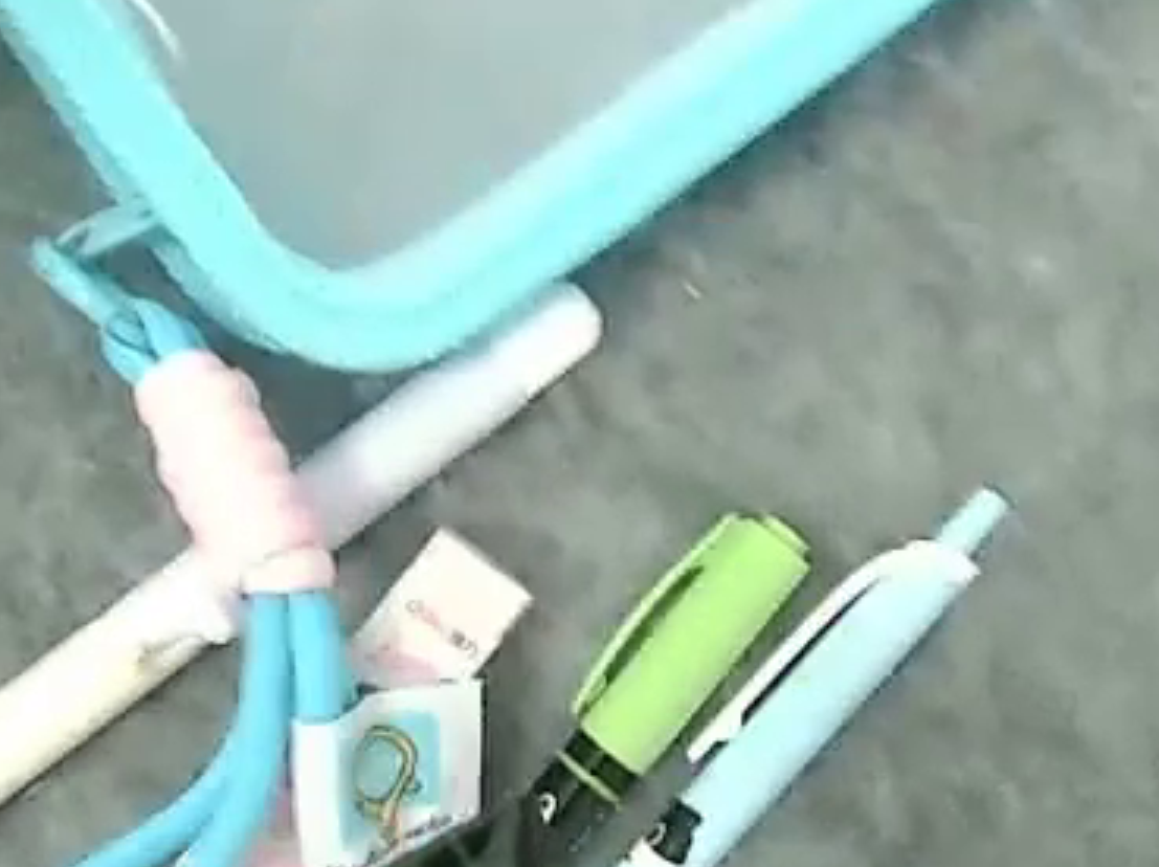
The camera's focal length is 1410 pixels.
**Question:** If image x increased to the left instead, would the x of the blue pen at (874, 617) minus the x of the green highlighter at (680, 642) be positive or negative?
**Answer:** negative

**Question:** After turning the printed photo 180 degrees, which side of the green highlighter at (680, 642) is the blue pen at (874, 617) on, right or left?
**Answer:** left

